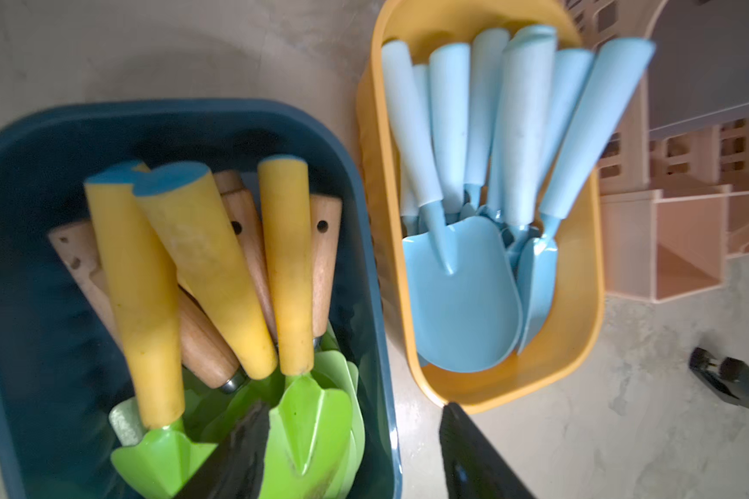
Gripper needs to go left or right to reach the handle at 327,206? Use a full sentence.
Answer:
Compared with the jaws, the handle at 327,206 is off to the left.
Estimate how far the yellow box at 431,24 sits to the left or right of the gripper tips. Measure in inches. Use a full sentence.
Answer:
Centering the tool tip on the yellow box at 431,24 calls for a sideways translation of 1.7 inches to the right.
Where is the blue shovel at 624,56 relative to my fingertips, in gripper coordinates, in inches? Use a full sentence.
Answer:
Go 6.0 inches to the right, 4.2 inches up and 5.3 inches forward.
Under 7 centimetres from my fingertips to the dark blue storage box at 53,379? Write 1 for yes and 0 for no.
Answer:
0
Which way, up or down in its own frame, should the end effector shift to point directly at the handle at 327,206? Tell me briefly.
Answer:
The gripper should go up.
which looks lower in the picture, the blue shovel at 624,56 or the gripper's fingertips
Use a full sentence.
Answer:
The gripper's fingertips are lower in the picture.
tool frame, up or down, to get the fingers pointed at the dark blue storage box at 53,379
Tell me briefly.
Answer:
Shift down.
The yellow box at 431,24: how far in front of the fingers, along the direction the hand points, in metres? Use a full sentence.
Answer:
Counting only the direction the gripper points, the yellow box at 431,24 is ahead of the jaw tips by 0.155 metres.
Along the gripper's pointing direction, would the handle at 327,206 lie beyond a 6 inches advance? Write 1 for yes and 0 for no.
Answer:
0
